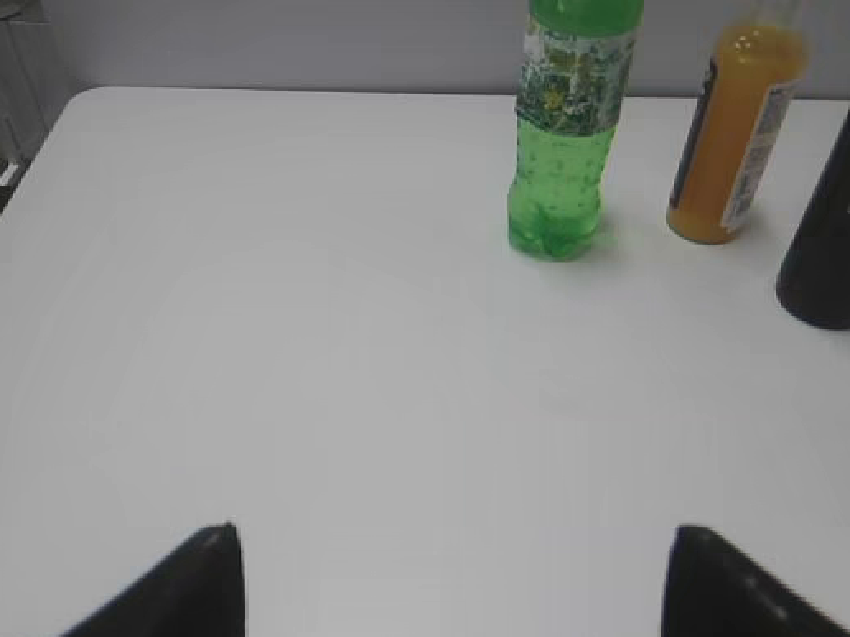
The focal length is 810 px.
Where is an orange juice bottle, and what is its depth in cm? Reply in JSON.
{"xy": [756, 66], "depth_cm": 42.4}
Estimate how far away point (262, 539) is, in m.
0.35
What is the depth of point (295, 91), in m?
0.61
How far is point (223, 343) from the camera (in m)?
0.43
